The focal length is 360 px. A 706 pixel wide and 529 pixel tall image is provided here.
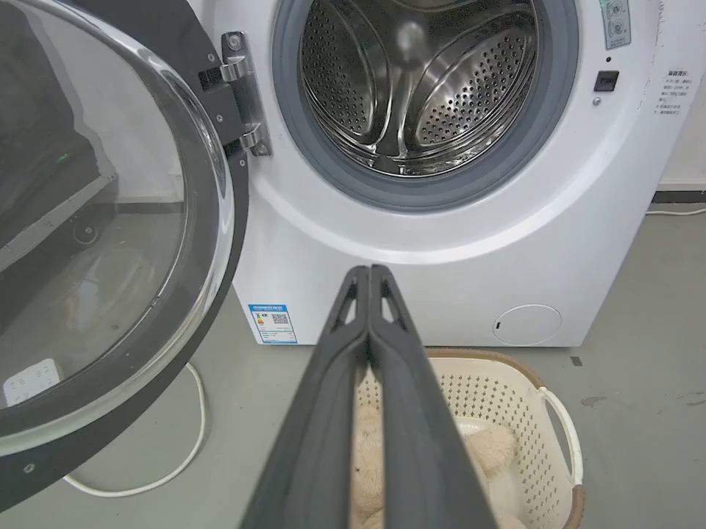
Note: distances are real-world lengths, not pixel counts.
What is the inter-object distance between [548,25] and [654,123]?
0.544 ft

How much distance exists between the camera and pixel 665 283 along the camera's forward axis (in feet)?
2.450

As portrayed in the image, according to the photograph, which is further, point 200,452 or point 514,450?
point 200,452

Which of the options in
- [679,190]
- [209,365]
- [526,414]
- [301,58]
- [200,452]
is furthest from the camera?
[679,190]

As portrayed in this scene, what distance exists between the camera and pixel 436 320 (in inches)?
24.09

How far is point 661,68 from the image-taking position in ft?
1.085

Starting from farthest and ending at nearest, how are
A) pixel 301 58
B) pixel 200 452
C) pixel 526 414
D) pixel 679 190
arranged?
pixel 679 190, pixel 200 452, pixel 526 414, pixel 301 58

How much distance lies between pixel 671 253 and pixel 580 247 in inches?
22.71

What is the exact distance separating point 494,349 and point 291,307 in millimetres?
384

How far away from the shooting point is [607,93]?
1.214 ft

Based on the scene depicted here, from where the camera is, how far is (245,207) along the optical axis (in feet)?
1.429

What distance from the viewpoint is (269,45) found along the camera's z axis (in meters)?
0.389

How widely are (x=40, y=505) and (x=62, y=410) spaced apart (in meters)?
0.488

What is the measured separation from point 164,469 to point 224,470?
100mm

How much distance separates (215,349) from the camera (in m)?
0.752

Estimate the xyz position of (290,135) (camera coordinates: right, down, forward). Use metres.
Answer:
(-0.079, -0.161, 0.451)

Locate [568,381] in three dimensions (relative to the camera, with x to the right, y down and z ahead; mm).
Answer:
(380, 209, 608)

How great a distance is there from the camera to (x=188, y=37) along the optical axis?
325 mm

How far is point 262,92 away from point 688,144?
1.096m

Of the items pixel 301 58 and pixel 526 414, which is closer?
pixel 301 58

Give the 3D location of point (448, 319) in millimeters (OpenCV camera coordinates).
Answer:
(163, 96, 606)

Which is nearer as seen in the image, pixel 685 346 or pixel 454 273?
pixel 454 273

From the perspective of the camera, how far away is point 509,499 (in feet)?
1.506
